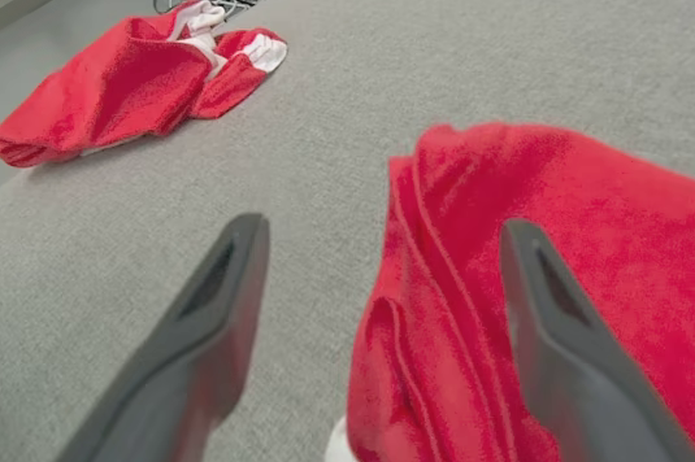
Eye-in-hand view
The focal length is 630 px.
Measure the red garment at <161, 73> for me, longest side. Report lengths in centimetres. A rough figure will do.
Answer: ~18 cm
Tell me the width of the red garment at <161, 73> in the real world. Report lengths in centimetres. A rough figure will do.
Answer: ~7 cm
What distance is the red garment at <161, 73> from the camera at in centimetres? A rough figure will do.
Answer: ~39 cm
